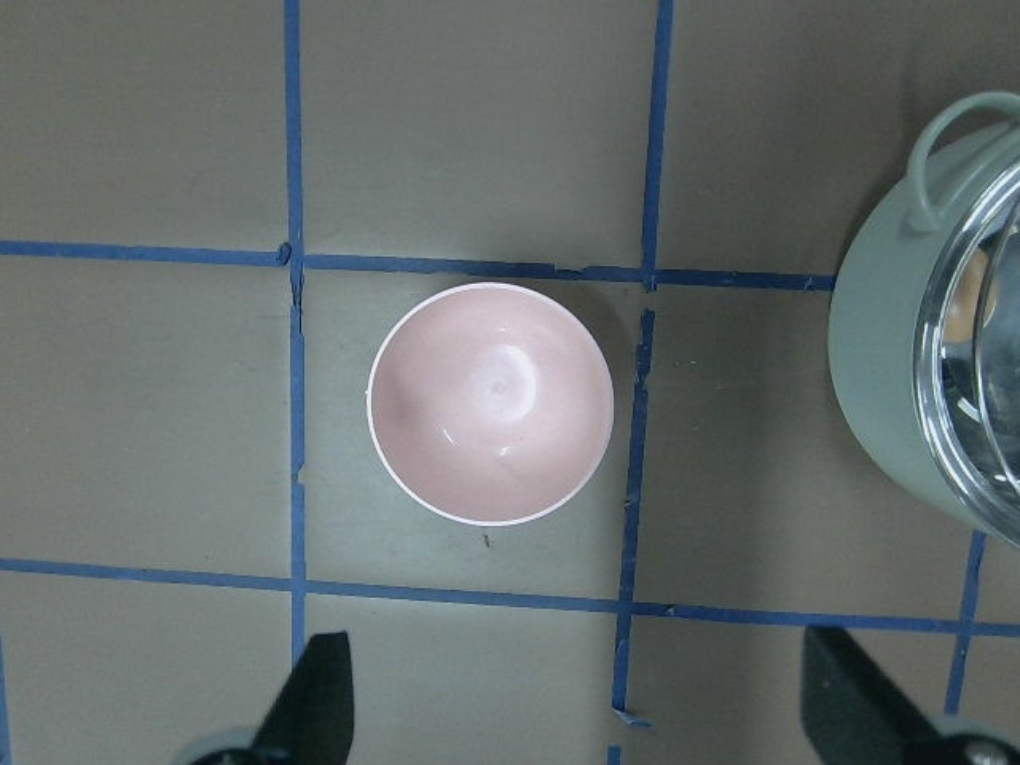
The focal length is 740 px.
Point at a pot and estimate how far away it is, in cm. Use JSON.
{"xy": [926, 298], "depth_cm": 36.7}
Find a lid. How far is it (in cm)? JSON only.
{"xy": [968, 330], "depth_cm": 38.5}
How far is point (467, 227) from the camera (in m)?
0.49
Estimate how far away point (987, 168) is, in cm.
35.7
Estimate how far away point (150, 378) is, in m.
0.53
